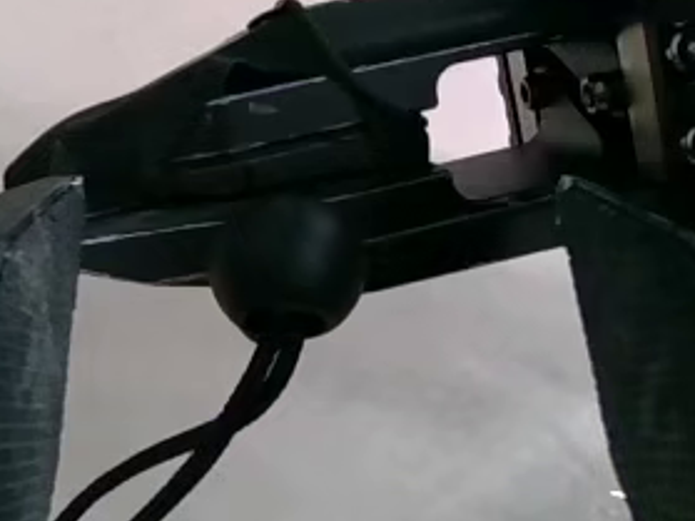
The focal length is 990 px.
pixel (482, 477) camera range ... 10.3 inches
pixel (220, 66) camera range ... 4.3 inches
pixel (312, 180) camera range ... 4.5 inches
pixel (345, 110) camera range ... 4.4 inches
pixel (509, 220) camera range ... 4.8 inches
